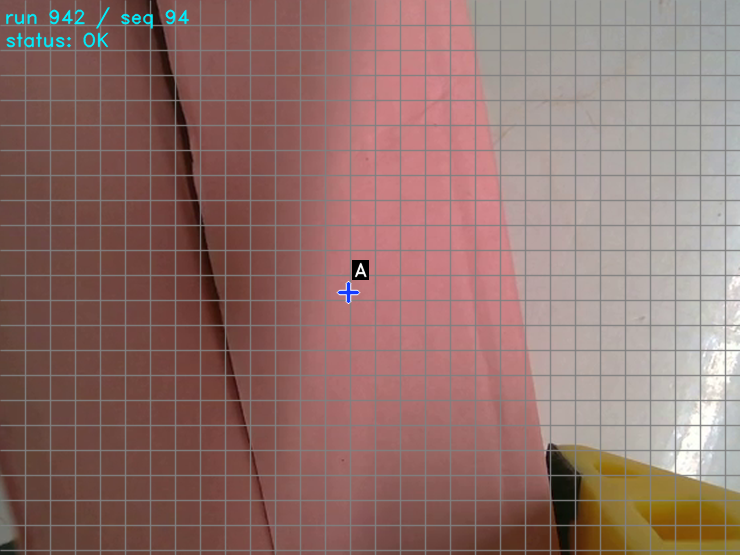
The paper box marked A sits 2 inches from the gripper's fingertips.
